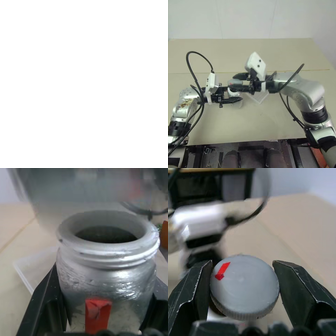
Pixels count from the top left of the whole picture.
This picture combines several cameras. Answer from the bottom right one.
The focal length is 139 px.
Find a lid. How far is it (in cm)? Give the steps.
Position in the image: (244, 290)
Edges: (210, 287), (279, 287)
Span in the image = 279 − 210 = 69 px
Actual span ≈ 4.3 cm
Depth = focal length × actual span / span in the image = 139 × 4.3 / 69 = 8.7 cm
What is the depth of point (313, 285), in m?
0.064
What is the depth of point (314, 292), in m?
0.061
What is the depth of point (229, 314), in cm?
7.7
